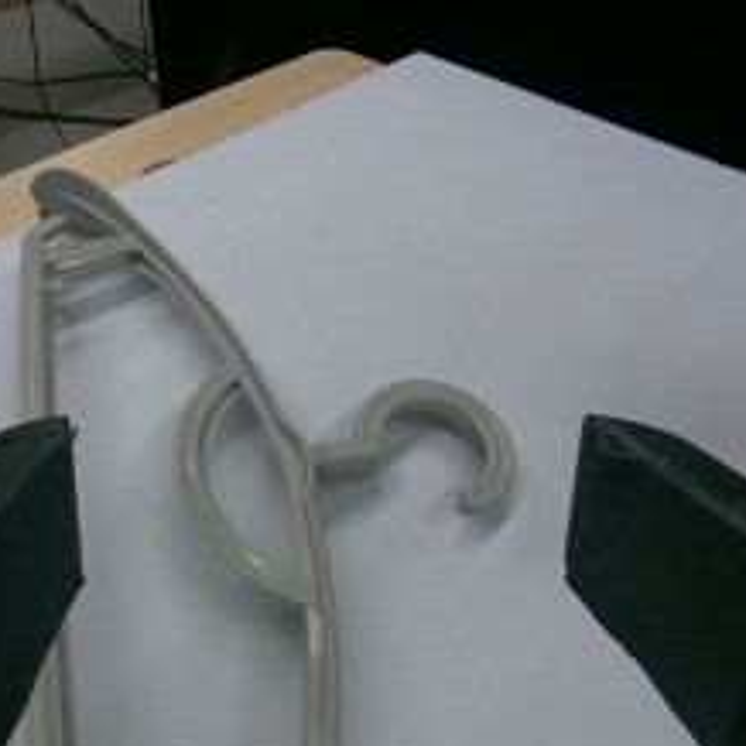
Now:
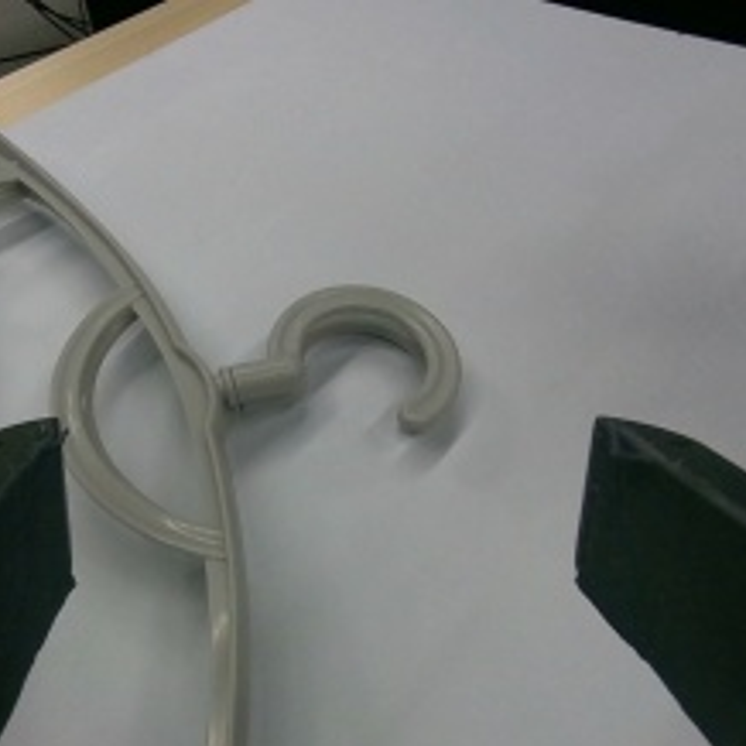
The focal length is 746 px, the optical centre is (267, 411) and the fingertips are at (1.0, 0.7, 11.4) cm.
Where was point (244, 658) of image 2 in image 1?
[338, 689]
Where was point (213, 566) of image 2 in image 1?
[312, 613]
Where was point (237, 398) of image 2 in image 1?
[329, 470]
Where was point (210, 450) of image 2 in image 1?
[308, 514]
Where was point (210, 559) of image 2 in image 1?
[309, 607]
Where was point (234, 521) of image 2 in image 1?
[327, 575]
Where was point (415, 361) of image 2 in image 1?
[474, 450]
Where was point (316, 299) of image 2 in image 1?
[396, 389]
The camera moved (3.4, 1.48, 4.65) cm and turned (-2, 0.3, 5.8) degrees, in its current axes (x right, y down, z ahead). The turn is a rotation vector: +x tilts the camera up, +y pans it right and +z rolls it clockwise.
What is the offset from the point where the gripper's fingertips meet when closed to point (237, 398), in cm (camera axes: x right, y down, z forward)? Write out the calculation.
Same point in image 1: (329, 470)
Lens distortion: small
Without the rotation = (329, 470) rotated by (2, -0.3, -5.8) degrees = (329, 438)
Disparity in x = 329 - 237 = 92 px
Pixels from centre = 329 - 267 = 62 px
Depth = (focal length * move right - pixels from centre * move ahead) / disparity = (746 * 3.4 - 62 * 4.65) / 92 = (2536.4 - 288.3) / 92 = 2248.1 / 92 = 24.4 cm
Right of the camera = (x - centre x) * depth / focal length = (237 - 267) * 24.4 / 746 = -1.0 cm
Down from the camera = (y - centre y) * depth / focal length = (398 - 411) * 24.4 / 746 = -0.4 cm
From the fingertips = (right, down, depth) - fingertips = (-1.0, -0.4, 24.4) - (1.0, 0.7, 11.4) = (-2.0, -1.1, 13.0) cm
Would the fingertips close on that exact spot? no
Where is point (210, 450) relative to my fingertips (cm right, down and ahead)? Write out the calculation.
Same point in image 1: (308, 514)
Lens distortion: small
Without the rotation = (308, 514) rotated by (2, -0.3, -5.8) degrees = (313, 483)
Disparity in x = 313 - 210 = 103 px
Pixels from centre = 313 - 267 = 46 px
Depth = (focal length * move right - pixels from centre * move ahead) / disparity = (746 * 3.4 - 46 * 4.65) / 103 = (2536.4 - 213.9) / 103 = 2322.5 / 103 = 22.5 cm
Right of the camera = (x - centre x) * depth / focal length = (210 - 267) * 22.5 / 746 = -1.7 cm
Down from the camera = (y - centre y) * depth / focal length = (450 - 411) * 22.5 / 746 = 1.2 cm
From the fingertips = (right, down, depth) - fingertips = (-1.7, 1.2, 22.5) - (1.0, 0.7, 11.4) = (-2.7, 0.5, 11.1) cm
Would the fingertips close on that exact spot? no
